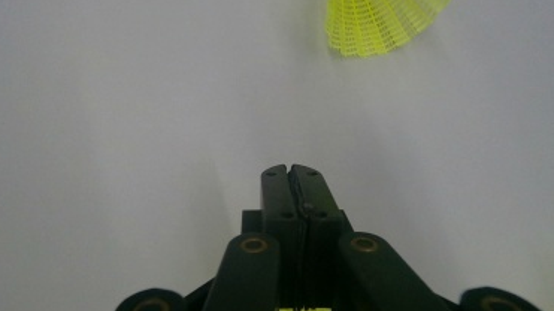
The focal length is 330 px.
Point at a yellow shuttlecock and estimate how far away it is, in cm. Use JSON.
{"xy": [377, 18], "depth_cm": 18.0}
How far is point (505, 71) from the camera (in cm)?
18.8
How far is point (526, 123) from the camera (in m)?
0.181
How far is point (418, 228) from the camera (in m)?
0.160
